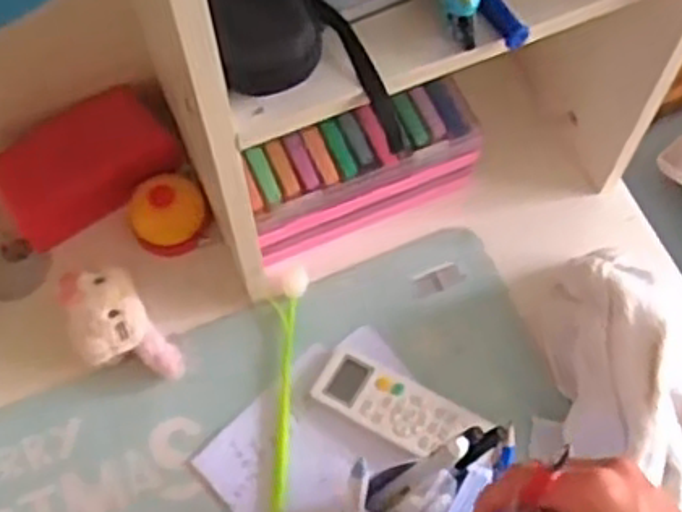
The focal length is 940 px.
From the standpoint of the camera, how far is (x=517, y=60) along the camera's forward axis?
0.80 metres

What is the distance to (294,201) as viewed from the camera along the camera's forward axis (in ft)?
2.32

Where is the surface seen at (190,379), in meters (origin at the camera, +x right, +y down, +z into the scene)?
(-0.111, 0.092, 0.697)

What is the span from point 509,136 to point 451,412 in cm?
27.2

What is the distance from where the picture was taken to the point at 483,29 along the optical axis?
53.4cm

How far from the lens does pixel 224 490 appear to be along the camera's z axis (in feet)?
2.20

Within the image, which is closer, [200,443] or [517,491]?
[517,491]

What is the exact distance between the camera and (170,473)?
677 millimetres

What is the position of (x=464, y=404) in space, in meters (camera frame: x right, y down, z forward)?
(0.092, 0.111, 0.703)

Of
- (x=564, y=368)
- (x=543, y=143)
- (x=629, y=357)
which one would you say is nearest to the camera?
(x=629, y=357)

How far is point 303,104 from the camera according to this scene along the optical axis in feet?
1.71

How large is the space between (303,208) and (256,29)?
0.23 meters

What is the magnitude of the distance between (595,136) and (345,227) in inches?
8.75

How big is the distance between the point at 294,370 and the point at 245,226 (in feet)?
0.48

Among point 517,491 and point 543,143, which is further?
point 543,143

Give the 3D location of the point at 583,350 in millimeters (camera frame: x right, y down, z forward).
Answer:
(170, 66, 653)

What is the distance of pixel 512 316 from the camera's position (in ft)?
2.41

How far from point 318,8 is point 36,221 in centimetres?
31.6

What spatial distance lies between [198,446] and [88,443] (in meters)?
0.08

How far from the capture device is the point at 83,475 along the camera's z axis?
672 mm

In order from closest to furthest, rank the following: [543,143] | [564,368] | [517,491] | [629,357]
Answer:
1. [517,491]
2. [629,357]
3. [564,368]
4. [543,143]

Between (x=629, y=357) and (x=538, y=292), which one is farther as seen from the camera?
(x=538, y=292)

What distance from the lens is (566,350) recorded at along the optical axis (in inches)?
27.03
